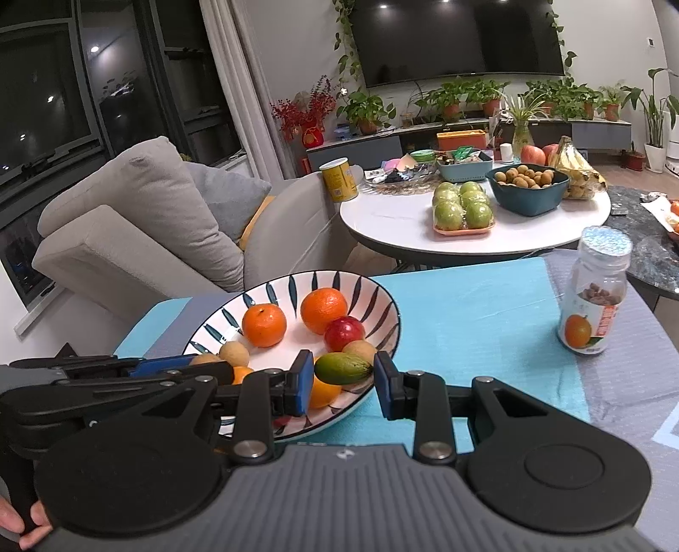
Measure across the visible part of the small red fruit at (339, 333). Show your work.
Actual size ≈ 3.0 cm
Opposite edges: (324, 342), (360, 323)
Apparent size = √((360 - 324)² + (342 - 323)²) = 41 px
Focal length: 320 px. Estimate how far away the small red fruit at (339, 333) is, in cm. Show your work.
Depth = focal length · actual size / apparent size = 320 · 3.0 / 41 = 23.4 cm
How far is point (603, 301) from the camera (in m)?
0.152
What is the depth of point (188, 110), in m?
1.584
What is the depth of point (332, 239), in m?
1.010
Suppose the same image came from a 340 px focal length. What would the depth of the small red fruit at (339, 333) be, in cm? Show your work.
Depth = focal length · actual size / apparent size = 340 · 3.0 / 41 = 24.9 cm
